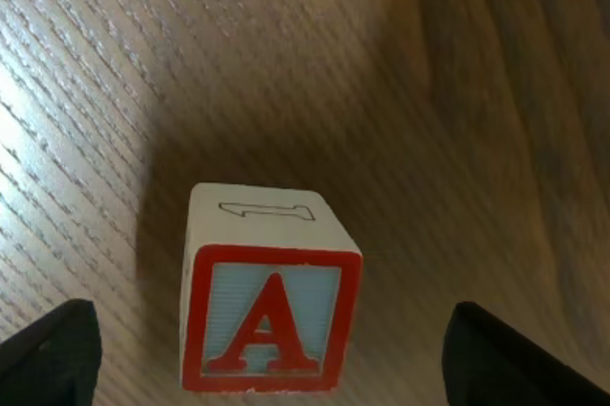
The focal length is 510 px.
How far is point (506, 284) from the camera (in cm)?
13.5
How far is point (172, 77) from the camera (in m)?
0.106
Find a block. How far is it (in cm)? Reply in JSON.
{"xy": [272, 255], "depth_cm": 8.7}
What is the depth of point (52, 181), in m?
0.108
